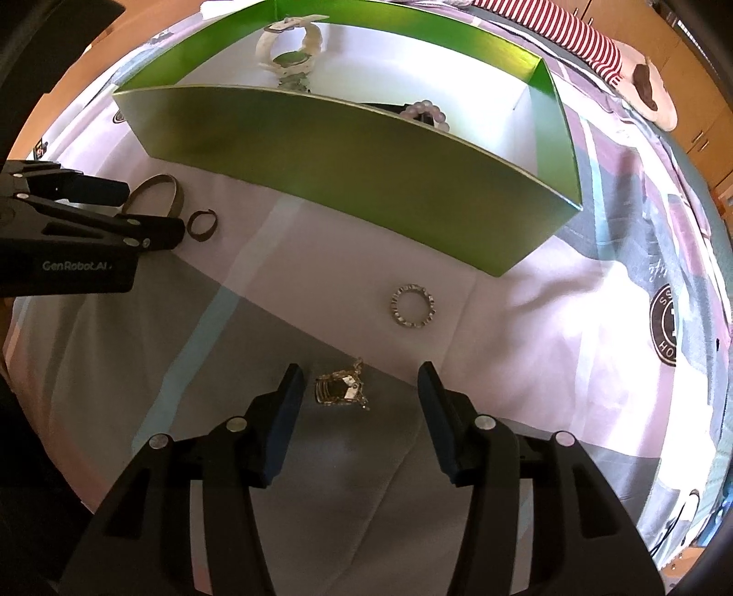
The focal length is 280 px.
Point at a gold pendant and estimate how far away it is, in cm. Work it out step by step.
Pixel: (341, 389)
Edges: (313, 390), (363, 384)
Size in pixels = sqrt((363 - 313)^2 + (390 - 384)^2) = 50 px
True size ≈ 2.1 cm
Depth = focal length * true size / size in pixels = 280 * 2.1 / 50 = 11.8 cm
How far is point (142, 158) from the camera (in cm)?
15.7
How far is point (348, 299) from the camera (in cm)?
13.5
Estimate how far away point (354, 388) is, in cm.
11.4
